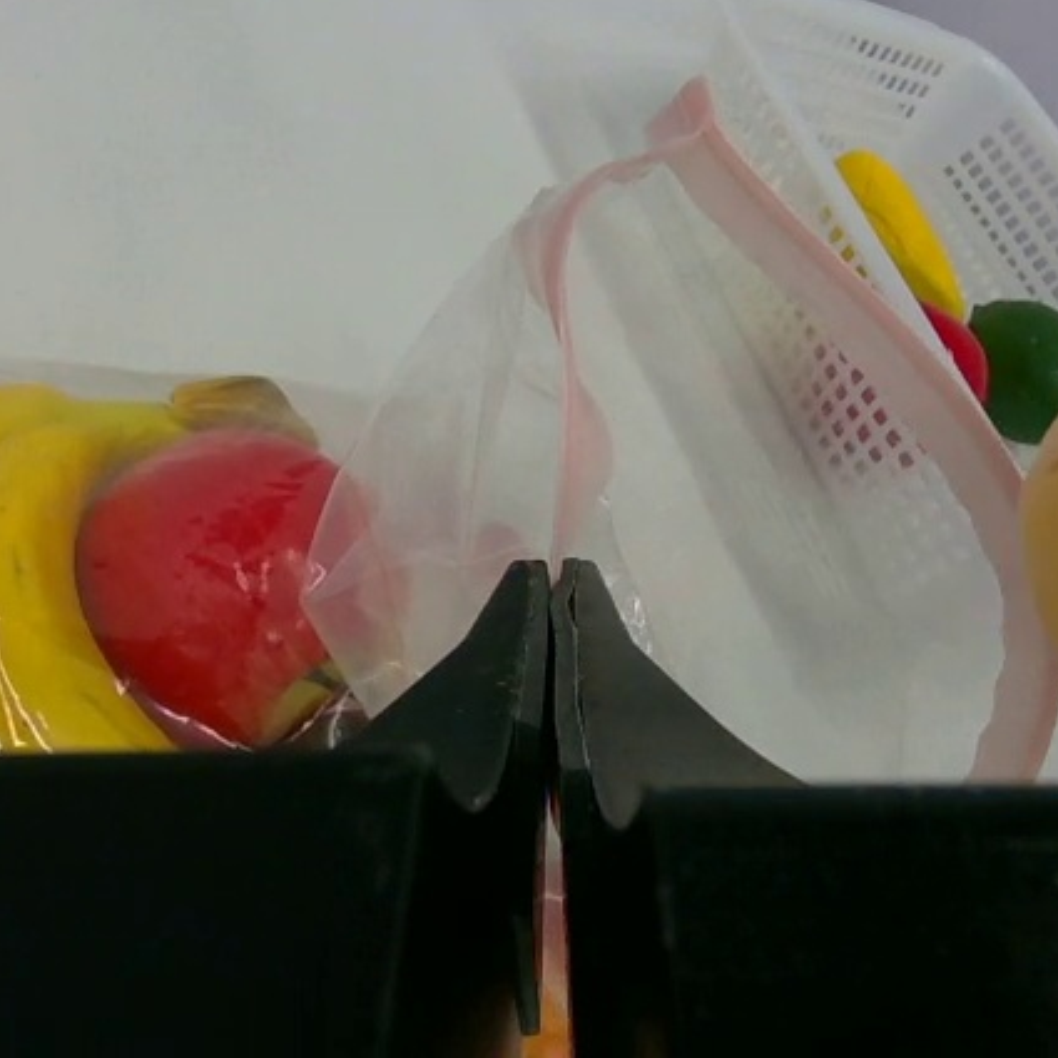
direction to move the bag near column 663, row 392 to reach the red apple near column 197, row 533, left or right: left
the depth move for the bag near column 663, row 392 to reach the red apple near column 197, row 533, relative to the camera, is closer
